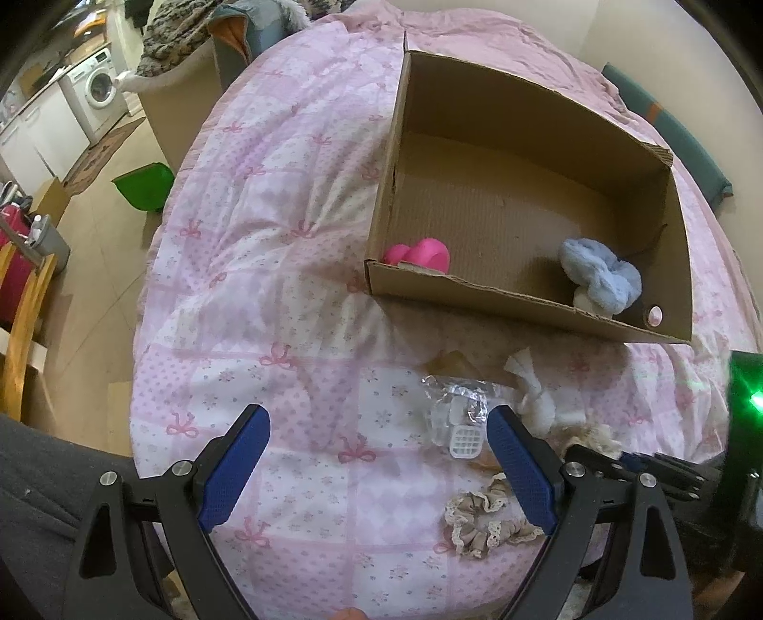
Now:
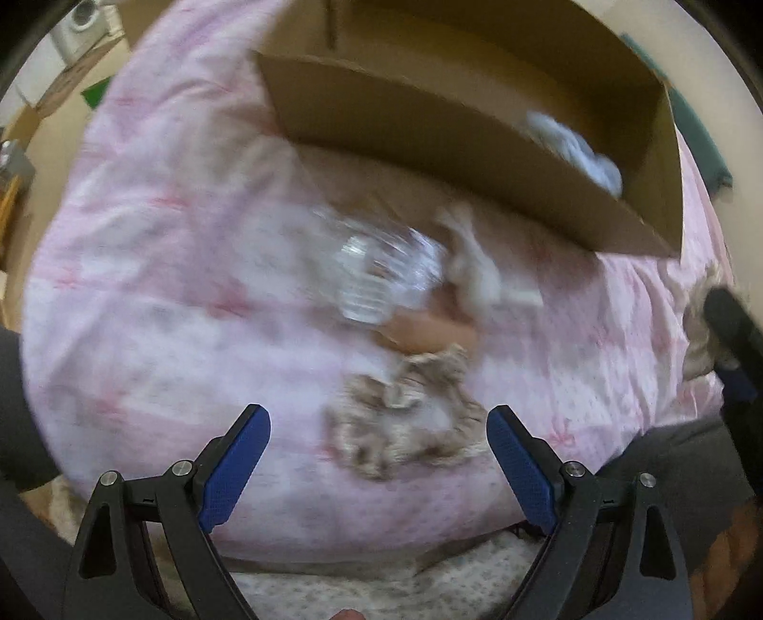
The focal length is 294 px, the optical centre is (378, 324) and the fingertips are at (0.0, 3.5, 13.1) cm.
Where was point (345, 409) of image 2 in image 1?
[455, 518]
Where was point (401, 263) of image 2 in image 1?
[485, 411]
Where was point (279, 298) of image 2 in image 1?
[396, 445]
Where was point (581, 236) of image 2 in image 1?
[610, 337]
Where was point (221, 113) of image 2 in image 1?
[308, 272]
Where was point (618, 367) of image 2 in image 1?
[647, 438]
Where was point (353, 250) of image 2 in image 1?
[452, 409]
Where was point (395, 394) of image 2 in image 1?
[489, 502]
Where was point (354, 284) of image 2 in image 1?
[456, 434]
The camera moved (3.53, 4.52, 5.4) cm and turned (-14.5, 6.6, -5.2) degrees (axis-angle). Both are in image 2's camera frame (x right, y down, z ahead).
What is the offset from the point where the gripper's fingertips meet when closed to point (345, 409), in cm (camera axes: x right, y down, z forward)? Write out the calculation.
In image 1: (455, 518)
Lens distortion: too large to triangulate
Depth ≈ 13.3 cm
Right of the camera ≈ -1.6 cm
Down from the camera ≈ 4.0 cm
From the fingertips = (right, down, depth) − fingertips = (-1.6, 4.0, 13.3) − (0.0, 3.5, 13.1) = (-1.6, 0.5, 0.2) cm
If I closed now, would that point be between the fingertips? yes
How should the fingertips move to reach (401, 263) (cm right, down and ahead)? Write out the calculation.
In image 1: (485, 411)
Lens distortion: too large to triangulate
Depth ≈ 14.5 cm
Right of the camera = (x − centre x) × depth / focal length = (401 − 378) × 14.5 / 294 = 1.1 cm
Down from the camera = (y − centre y) × depth / focal length = (263 − 324) × 14.5 / 294 = -3.0 cm
From the fingertips = (right, down, depth) − fingertips = (1.1, -3.0, 14.5) − (0.0, 3.5, 13.1) = (1.1, -6.5, 1.4) cm
If I closed now, would that point be between the fingertips? no
